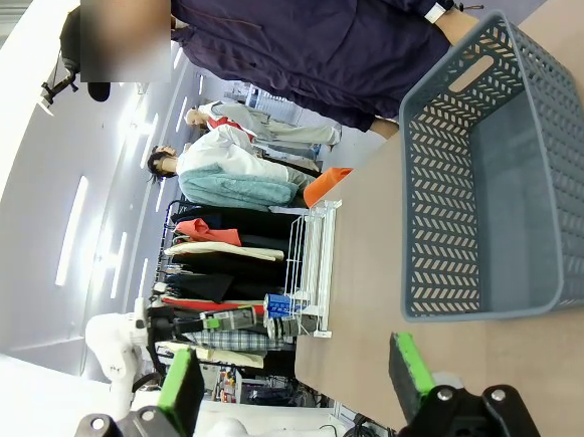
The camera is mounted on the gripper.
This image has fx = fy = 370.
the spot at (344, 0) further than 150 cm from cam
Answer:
no
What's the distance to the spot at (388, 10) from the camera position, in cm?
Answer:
62.9 cm
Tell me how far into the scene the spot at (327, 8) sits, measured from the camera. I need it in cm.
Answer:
63.4 cm
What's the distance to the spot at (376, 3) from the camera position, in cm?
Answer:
62.3 cm
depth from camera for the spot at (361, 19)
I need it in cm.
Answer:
63.6 cm
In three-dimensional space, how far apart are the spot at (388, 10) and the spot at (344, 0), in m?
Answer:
0.090 m
